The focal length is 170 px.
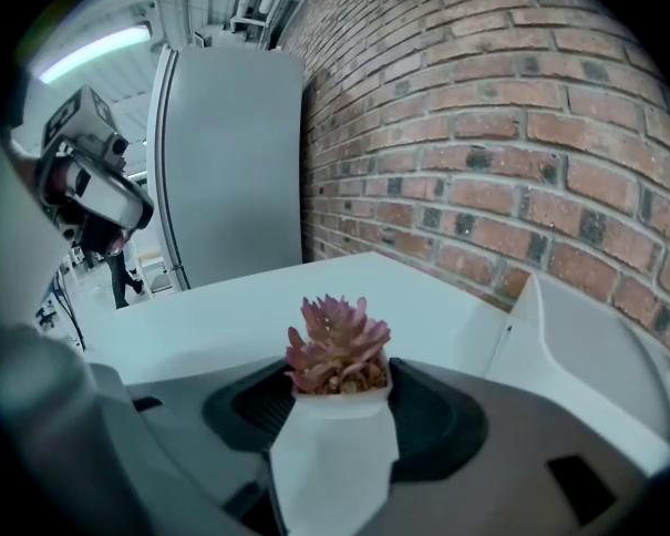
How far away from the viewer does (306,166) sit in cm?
71.1

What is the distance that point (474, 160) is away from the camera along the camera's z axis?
0.191 m

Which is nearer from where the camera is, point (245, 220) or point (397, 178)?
point (397, 178)

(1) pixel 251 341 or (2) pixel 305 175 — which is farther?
(2) pixel 305 175

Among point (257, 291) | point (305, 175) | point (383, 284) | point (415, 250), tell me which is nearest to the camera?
point (257, 291)

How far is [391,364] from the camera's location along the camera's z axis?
0.075 meters

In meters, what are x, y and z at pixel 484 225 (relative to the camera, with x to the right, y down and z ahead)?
(0.236, -0.071, 0.205)

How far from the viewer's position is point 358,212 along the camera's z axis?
18.57 inches

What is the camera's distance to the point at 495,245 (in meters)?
0.195

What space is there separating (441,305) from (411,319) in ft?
0.219

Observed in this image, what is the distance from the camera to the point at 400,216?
349 millimetres

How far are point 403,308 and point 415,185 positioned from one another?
24.8cm

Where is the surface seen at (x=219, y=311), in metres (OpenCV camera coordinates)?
(-0.163, 0.060, 0.206)

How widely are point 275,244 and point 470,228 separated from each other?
65.4cm

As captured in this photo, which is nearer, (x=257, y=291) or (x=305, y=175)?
(x=257, y=291)

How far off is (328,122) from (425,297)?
0.651 meters

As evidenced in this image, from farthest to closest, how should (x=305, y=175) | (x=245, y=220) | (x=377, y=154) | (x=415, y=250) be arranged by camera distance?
(x=305, y=175), (x=245, y=220), (x=377, y=154), (x=415, y=250)

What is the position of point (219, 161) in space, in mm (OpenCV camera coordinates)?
(-395, -366, 458)

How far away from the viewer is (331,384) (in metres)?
0.063

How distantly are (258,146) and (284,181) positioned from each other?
0.520 ft

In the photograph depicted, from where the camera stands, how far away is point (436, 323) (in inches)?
7.27

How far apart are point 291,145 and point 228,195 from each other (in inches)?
11.84

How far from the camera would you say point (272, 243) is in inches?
26.41
